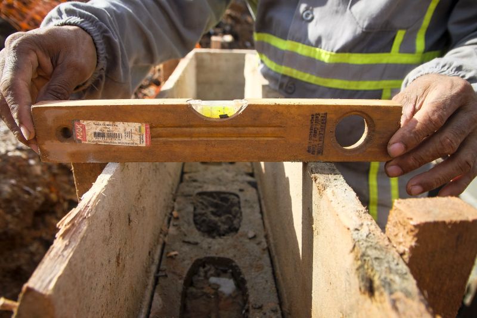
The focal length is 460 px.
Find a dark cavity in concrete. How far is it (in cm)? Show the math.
Location: (214, 290)
Edges: (182, 292), (246, 288)
Apparent size = √((246 - 182)² + (292 - 288)²) = 64 px
Physical size ≈ 8.0 cm
Distance from the camera = focal length × physical size / apparent size = 460 × 8.0 / 64 = 57.5 cm
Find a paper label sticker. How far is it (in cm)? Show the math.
Location: (112, 133)
Edges: (73, 130), (150, 135)
Apparent size = √((150 - 73)² + (135 - 130)²) = 77 px
Physical size ≈ 6.8 cm
Distance from the camera = focal length × physical size / apparent size = 460 × 6.8 / 77 = 40.6 cm
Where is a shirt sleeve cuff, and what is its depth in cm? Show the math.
Location: (98, 45)
Edges: (76, 17), (101, 80)
Apparent size = √((101 - 76)² + (80 - 17)²) = 68 px
Physical size ≈ 6.8 cm
Distance from the camera = focal length × physical size / apparent size = 460 × 6.8 / 68 = 46.0 cm
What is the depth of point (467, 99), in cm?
39.4
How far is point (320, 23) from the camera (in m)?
0.518
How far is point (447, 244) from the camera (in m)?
0.317
